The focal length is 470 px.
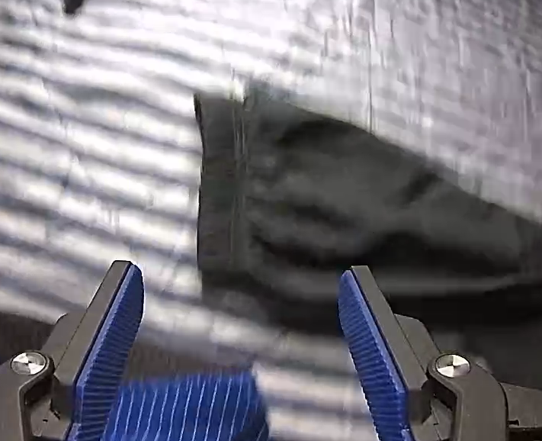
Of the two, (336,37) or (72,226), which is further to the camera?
(336,37)

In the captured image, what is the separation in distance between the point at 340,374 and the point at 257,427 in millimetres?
71

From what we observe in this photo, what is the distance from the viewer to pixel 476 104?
37.0 centimetres

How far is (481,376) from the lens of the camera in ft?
0.26

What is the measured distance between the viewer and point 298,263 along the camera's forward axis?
27.6cm

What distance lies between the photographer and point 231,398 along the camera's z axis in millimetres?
211

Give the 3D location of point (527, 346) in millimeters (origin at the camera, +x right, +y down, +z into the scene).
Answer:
(185, 98, 295)

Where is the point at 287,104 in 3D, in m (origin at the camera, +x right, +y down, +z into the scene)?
(0.012, -0.078, 0.310)

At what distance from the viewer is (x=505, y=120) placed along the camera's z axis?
375mm

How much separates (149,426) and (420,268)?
0.611ft

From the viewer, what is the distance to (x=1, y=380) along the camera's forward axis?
0.07m

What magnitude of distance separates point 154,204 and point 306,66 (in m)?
0.15

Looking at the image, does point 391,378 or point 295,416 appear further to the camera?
point 295,416

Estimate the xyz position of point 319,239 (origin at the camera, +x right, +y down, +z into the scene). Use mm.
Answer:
(29, 11, 276)

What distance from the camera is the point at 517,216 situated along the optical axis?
1.093 ft

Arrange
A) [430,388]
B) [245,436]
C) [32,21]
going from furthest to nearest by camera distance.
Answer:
[32,21] > [245,436] > [430,388]

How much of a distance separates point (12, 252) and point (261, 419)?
0.535 ft

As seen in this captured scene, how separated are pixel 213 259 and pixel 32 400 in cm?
19.6

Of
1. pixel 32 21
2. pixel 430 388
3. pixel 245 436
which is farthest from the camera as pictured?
pixel 32 21

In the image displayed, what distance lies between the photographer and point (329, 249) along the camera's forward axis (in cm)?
27.5

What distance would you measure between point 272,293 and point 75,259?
4.48 inches

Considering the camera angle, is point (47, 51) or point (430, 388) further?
point (47, 51)

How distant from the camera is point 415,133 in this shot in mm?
338
